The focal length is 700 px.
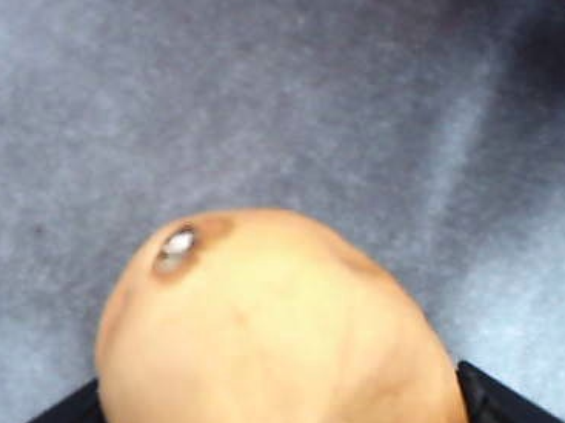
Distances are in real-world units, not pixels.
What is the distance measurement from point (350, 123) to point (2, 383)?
8.8 cm

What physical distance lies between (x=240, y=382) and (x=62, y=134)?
0.066m

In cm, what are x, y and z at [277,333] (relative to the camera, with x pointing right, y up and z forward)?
(-0.1, -1.6, 9.3)

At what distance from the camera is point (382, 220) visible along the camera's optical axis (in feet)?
0.502

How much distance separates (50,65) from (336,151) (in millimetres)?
58

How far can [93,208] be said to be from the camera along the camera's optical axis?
0.448 ft

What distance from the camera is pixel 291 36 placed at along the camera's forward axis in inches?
5.47

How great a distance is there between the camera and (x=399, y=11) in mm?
143

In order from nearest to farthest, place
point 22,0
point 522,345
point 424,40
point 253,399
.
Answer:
point 253,399, point 22,0, point 424,40, point 522,345

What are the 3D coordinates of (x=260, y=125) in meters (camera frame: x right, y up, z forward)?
(-0.004, 0.017, 0.141)

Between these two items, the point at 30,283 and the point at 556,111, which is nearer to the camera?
the point at 30,283

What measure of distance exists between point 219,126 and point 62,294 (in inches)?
1.79

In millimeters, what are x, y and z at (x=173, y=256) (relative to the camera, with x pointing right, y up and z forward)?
(-16, -6, 100)

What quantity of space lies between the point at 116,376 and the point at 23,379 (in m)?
0.053

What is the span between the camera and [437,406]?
10.4 centimetres

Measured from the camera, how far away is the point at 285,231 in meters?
0.105

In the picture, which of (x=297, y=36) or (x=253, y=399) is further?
(x=297, y=36)

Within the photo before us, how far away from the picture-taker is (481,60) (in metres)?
0.150

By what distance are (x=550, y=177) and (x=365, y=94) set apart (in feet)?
0.164

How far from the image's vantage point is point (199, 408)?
90 mm

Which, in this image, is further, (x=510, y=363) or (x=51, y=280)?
(x=510, y=363)

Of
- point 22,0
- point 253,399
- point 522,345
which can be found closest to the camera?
point 253,399

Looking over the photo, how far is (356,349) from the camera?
0.096 metres
